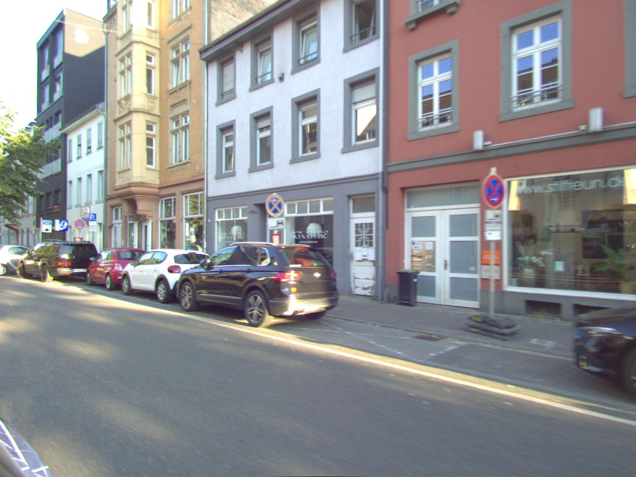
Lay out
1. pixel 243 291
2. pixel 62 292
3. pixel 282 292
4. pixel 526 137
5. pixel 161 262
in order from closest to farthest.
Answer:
pixel 282 292, pixel 243 291, pixel 526 137, pixel 161 262, pixel 62 292

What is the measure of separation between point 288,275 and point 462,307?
4.90 meters

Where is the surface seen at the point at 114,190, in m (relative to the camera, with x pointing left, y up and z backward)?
(10.77, 2.44, -21.10)

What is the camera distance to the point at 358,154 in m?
11.8

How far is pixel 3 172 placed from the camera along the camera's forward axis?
82.6ft

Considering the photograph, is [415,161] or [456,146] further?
[415,161]

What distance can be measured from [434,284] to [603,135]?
16.0ft

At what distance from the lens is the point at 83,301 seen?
11314 millimetres

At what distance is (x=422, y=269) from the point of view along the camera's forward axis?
10717 millimetres

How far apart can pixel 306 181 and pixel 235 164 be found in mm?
4170

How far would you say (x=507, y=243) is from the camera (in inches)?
352

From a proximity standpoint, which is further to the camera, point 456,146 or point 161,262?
point 161,262

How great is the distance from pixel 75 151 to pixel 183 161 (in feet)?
53.0

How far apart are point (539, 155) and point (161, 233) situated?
59.6 ft

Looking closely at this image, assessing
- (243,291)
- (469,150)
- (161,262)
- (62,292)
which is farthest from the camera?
(62,292)

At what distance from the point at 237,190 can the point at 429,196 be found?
824 cm

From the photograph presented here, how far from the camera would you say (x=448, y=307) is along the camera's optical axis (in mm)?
9971

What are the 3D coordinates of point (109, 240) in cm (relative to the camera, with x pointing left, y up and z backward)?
(1329, -14, -2551)

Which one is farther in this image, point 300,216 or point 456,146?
point 300,216

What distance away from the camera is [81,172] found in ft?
95.3

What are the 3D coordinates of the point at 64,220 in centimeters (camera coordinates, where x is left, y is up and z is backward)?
(1985, 137, -3130)

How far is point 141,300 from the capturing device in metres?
11.5

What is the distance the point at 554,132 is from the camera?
8.26 metres
